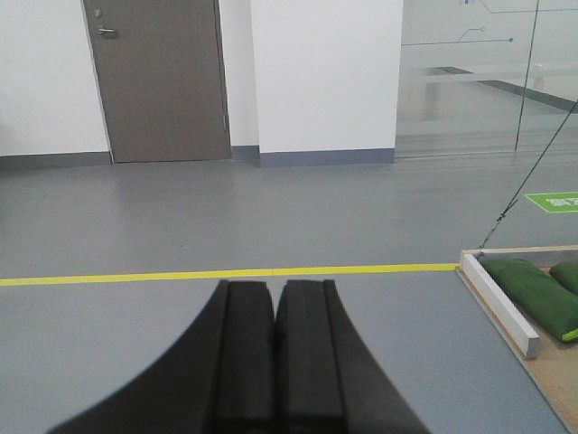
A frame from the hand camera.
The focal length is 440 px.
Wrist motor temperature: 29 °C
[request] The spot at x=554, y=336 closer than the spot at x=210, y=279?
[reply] Yes.
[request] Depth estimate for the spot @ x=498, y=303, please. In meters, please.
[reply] 1.49 m.
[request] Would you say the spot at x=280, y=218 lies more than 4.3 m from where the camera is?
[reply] No.
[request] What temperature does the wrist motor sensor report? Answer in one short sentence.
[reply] The wrist motor sensor reports 29 °C.
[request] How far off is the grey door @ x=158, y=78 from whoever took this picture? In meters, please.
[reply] 3.19 m.
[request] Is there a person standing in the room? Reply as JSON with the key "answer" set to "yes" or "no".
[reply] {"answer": "no"}
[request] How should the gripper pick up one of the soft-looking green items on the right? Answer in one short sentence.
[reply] Grip it gently around its middle and lift it slowly clear of the raised edge beside it.
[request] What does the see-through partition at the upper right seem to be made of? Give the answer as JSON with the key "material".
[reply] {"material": "glass"}
